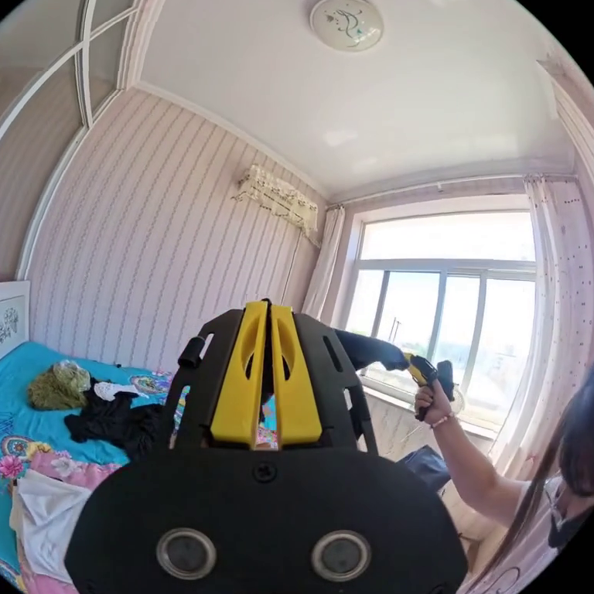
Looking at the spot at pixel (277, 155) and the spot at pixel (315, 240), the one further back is the spot at pixel (315, 240).
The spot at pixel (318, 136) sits 2.35 m from the camera.
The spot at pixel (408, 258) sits 2.88 m from the camera.
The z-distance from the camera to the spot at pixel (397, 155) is 2.38 m.
